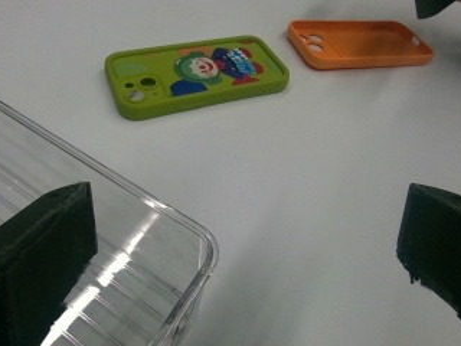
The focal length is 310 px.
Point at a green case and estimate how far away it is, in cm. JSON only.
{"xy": [182, 77], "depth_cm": 25.6}
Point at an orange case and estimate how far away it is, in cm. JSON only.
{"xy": [336, 43], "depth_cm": 33.5}
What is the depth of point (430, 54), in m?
0.334
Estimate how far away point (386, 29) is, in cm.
36.5
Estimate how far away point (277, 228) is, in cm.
19.1
